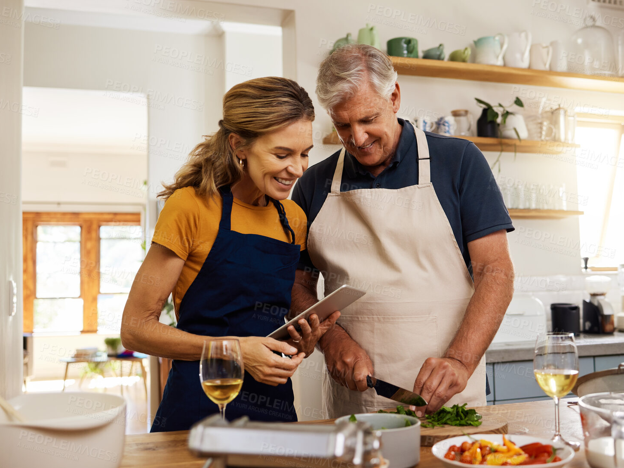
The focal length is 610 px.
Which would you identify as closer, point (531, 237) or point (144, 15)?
point (531, 237)

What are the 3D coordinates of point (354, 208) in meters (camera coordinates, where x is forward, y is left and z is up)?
(1.86, -0.13, 0.08)

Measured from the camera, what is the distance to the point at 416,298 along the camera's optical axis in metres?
1.74

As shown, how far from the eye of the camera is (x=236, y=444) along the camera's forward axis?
0.64 m

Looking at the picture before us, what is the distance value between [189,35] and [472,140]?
2.87m

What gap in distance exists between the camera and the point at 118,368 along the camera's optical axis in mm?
9026

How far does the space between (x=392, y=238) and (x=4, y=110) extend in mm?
2055

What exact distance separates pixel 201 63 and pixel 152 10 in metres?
2.01

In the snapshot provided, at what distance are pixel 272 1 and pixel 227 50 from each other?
1827 mm

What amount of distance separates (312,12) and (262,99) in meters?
2.04

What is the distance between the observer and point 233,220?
1616 millimetres

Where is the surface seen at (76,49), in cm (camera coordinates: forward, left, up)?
(497, 191, 150)

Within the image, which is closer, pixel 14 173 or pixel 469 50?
pixel 14 173

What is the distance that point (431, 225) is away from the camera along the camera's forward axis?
68.8 inches

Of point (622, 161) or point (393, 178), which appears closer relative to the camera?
point (393, 178)

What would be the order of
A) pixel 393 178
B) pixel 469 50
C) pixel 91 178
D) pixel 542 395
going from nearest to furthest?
pixel 393 178 → pixel 542 395 → pixel 469 50 → pixel 91 178

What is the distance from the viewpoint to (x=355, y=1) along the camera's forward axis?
136 inches

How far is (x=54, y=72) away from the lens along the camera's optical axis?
16.1 ft

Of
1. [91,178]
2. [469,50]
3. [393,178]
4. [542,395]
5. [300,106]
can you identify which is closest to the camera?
[300,106]

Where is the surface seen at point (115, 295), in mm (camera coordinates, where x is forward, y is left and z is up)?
(9804, 3146, -989)

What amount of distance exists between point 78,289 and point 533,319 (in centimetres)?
820

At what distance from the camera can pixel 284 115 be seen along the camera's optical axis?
1.54 metres

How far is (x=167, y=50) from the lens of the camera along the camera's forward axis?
17.0 ft
